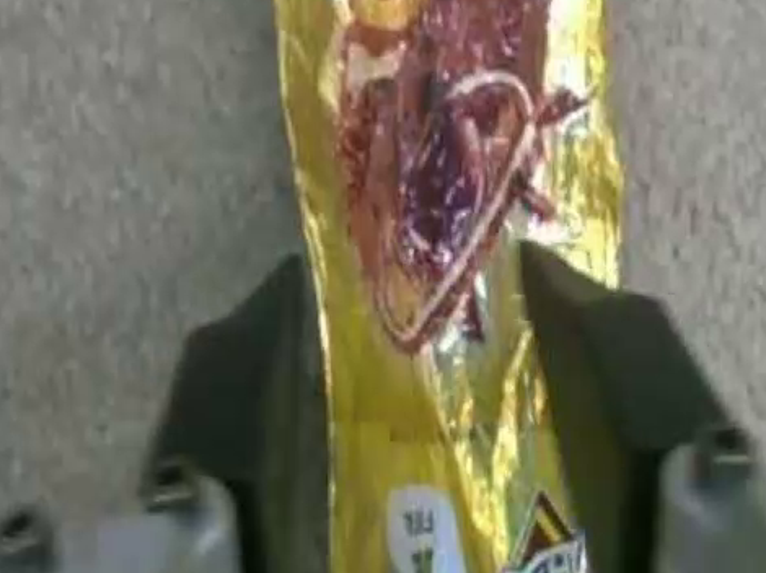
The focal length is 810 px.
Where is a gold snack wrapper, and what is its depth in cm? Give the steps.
Location: (447, 134)
Edge pixels: (303, 230), (620, 206)
Apparent size = sqrt((620 - 303)^2 + (230 - 206)^2) = 318 px
True size: about 6.1 cm
Distance from the camera = focal length * true size / apparent size = 810 * 6.1 / 318 = 15.5 cm
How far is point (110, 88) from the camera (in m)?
0.148
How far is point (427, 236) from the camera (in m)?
0.145
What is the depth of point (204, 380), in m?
0.095
